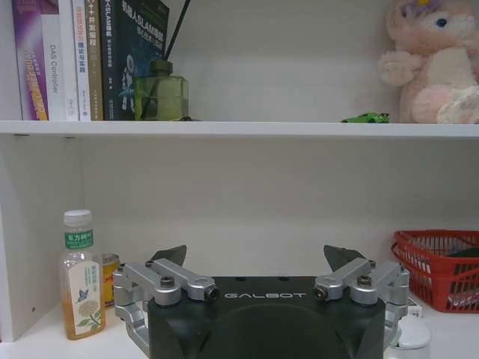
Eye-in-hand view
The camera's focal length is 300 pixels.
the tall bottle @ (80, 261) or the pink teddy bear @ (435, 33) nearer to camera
tall bottle

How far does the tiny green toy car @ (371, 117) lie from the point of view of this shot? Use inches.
19.6

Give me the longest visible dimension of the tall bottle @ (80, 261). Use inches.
8.2

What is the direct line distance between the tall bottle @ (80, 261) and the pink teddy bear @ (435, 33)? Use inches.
29.6

